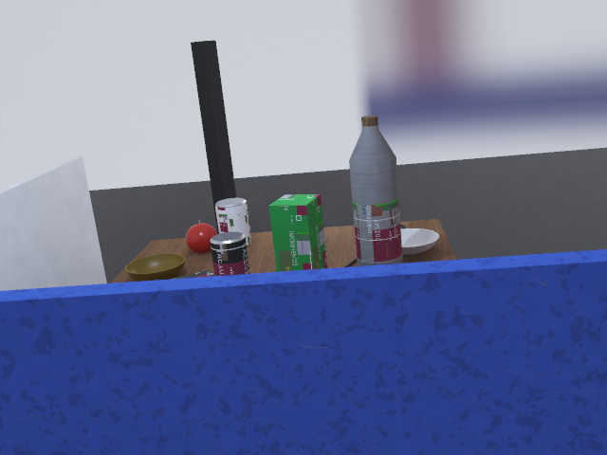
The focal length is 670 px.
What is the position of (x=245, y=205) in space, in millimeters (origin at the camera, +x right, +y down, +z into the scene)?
(-136, -52, 1558)

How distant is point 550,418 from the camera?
411 millimetres

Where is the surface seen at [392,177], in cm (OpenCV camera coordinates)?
(16.3, -9.1, 122.3)

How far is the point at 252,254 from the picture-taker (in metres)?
1.52

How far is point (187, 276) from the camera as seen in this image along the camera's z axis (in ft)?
4.26

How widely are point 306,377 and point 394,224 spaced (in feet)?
2.79

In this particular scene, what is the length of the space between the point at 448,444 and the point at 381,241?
831 mm

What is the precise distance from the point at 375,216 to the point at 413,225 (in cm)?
40.8

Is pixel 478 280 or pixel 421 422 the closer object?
pixel 478 280

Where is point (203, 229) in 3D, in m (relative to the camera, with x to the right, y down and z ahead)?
(-0.231, 0.005, 1.536)

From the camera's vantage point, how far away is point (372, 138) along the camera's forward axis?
47.74 inches

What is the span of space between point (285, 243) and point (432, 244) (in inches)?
15.38

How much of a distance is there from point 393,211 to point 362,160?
4.46 inches

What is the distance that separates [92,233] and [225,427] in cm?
137.4

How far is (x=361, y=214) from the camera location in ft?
4.07

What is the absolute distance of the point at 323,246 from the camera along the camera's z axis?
3.869 ft

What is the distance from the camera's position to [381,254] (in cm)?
125.1

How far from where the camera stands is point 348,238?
1565 mm

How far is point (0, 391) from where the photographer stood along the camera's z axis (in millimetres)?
437
